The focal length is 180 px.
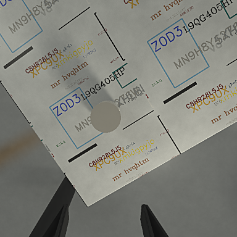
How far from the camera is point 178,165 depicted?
1.10 metres

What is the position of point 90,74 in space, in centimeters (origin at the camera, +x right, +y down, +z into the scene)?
(-6.1, -9.3, 38.0)

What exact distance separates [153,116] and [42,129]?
0.823 ft

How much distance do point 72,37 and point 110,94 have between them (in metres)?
0.14

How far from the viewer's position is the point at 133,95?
0.39 m

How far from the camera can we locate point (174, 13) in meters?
0.37

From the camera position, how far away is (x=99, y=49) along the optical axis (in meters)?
0.37

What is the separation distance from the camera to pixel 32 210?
112.5 centimetres

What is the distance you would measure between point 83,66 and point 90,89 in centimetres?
5.2

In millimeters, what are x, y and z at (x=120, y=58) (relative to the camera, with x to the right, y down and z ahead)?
(3, -125, 376)

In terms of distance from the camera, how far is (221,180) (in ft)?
3.66

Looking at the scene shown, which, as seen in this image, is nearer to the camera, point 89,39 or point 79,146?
point 89,39

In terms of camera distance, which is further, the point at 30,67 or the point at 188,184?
the point at 188,184

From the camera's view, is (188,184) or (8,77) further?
(188,184)

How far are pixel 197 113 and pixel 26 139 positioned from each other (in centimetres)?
99.6

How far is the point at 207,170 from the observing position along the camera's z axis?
43.50 inches

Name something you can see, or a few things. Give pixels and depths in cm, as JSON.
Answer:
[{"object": "cylinder", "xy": [105, 116], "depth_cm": 31.4}]

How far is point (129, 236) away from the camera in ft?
3.80
